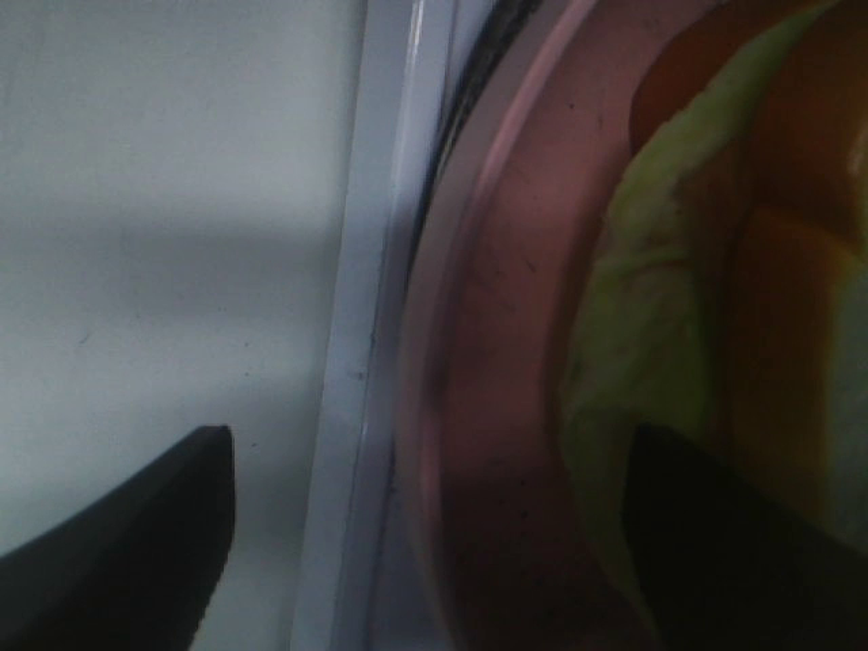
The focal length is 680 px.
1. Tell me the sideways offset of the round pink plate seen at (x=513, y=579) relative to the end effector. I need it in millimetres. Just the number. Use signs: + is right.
19
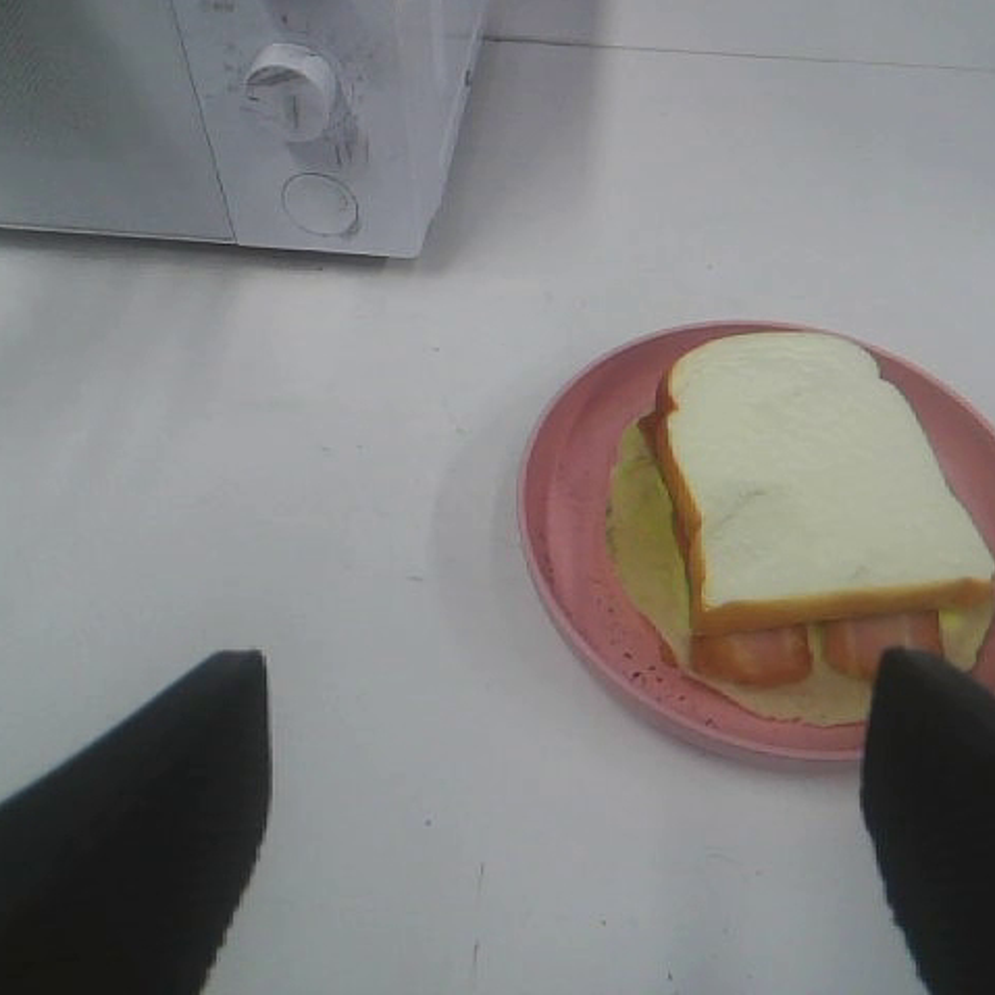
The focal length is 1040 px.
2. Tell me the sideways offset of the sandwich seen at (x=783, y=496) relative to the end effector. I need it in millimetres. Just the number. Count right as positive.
84
